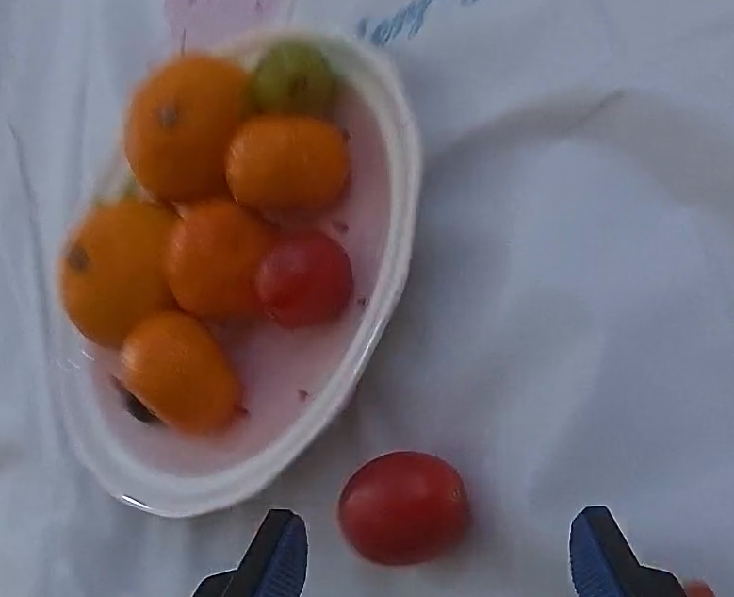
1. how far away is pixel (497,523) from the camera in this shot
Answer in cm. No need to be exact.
14
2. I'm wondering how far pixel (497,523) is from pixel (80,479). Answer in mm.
197
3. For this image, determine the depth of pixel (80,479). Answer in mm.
239
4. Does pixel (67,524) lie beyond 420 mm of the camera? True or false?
False
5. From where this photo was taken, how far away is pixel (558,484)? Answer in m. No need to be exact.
0.13
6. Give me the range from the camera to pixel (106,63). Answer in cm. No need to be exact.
32
